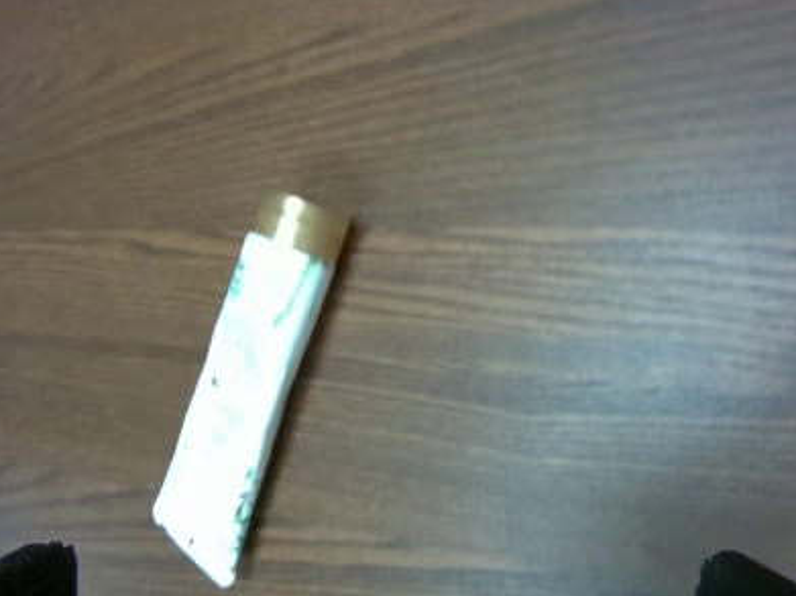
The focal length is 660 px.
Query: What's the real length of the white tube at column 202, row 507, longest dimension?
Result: Around 0.215 m
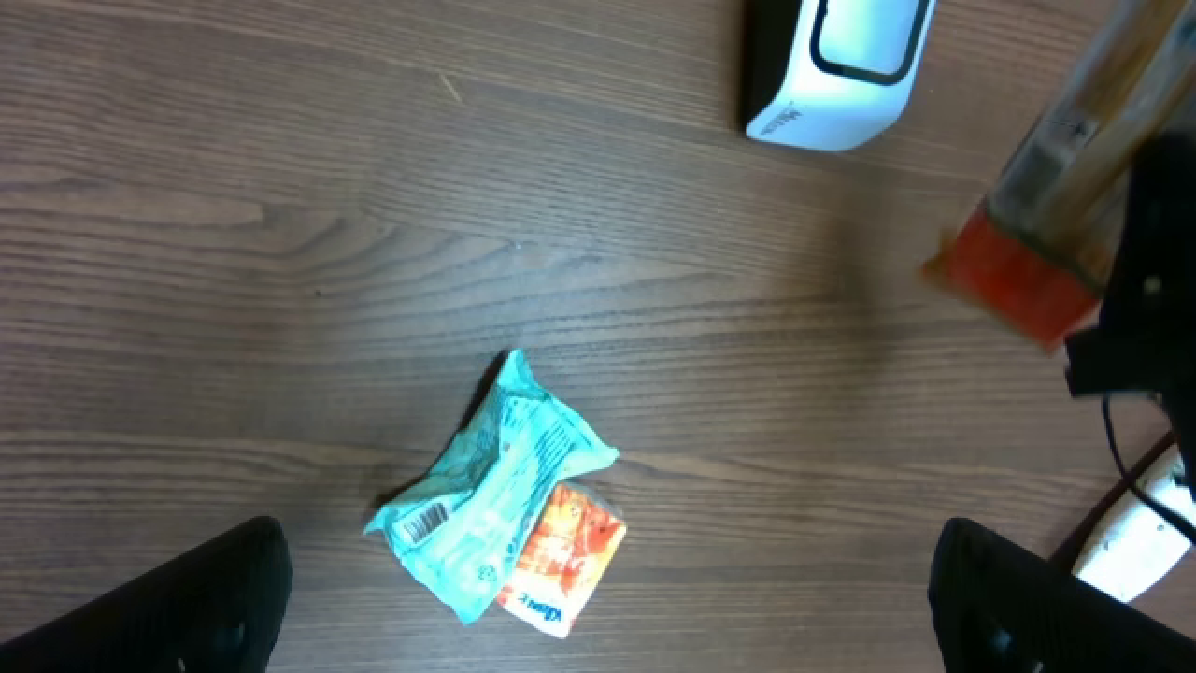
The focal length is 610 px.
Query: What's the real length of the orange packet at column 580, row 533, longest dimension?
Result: Around 0.080 m
